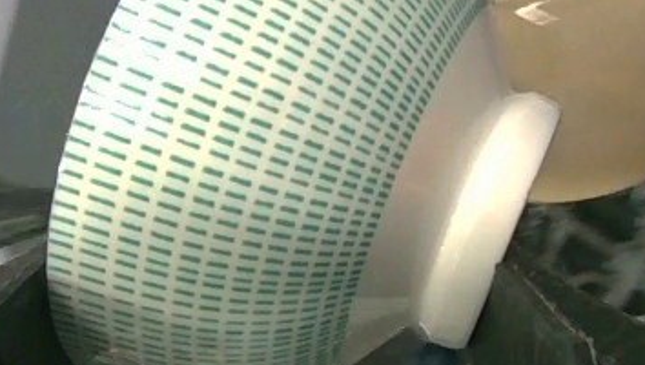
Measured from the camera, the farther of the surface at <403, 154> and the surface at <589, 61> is the surface at <589, 61>.
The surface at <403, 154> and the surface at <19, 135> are 622mm apart.
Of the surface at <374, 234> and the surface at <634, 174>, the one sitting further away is the surface at <634, 174>.
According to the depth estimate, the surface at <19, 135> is 674mm from the camera.
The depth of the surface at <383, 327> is 134mm.
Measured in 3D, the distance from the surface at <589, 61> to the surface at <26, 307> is 168mm.
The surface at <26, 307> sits 111mm from the camera.
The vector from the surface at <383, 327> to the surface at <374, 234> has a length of 24mm.
